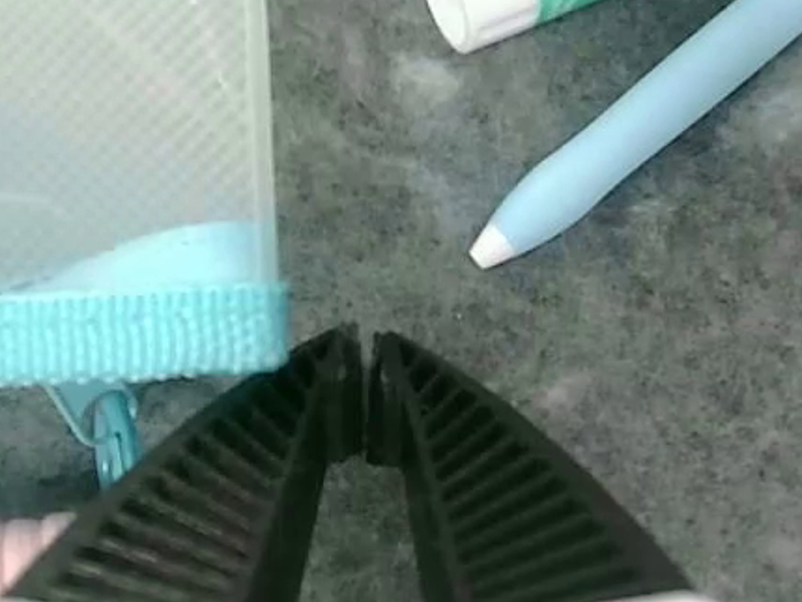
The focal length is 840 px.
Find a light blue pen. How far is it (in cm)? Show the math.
Location: (789, 0)
Endpoints: (731, 6), (773, 56)
Apparent span = sqrt((773 - 731)^2 + (56 - 6)^2) = 65 px
True span: about 1.2 cm
Depth = focal length * true span / apparent span = 840 * 1.2 / 65 = 15.5 cm
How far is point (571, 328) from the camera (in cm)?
14.4
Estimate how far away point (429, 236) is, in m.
0.14
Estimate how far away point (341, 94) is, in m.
0.14
